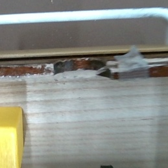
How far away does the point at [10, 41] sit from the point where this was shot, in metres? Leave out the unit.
0.316

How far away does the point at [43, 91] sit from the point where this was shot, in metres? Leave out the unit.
0.231

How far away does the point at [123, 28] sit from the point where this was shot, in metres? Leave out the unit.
0.335

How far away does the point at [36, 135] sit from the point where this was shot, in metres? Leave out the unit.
0.244

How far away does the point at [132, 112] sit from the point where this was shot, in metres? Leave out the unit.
0.253

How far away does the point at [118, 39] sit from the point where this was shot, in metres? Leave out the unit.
0.339

